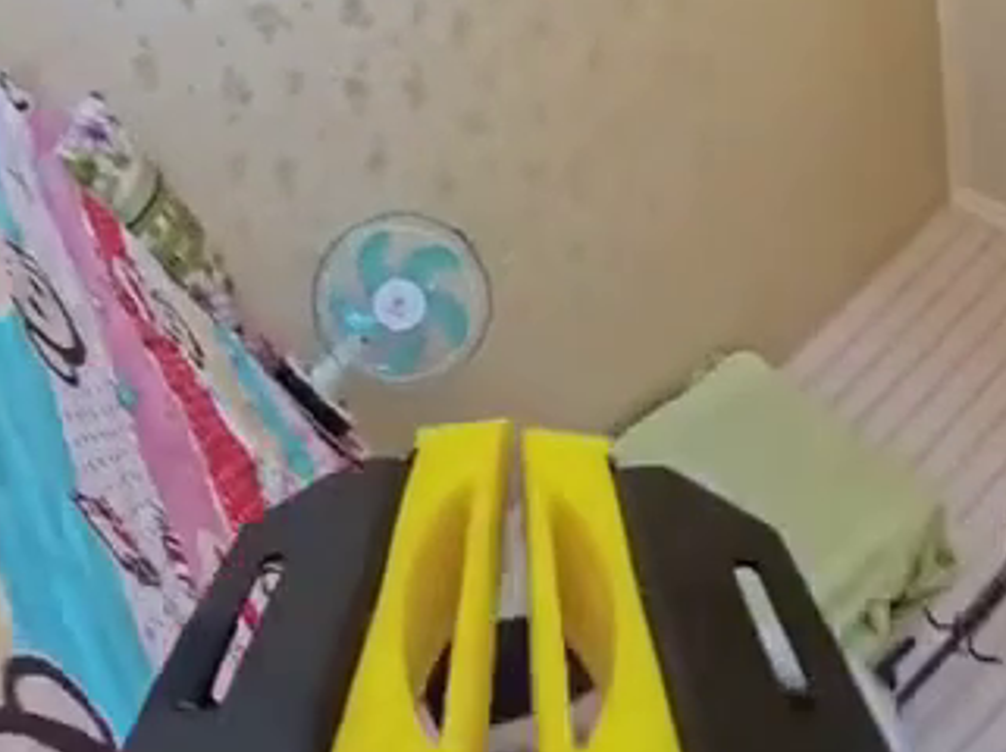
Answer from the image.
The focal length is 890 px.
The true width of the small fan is 44 cm.
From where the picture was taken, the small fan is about 217 cm away.
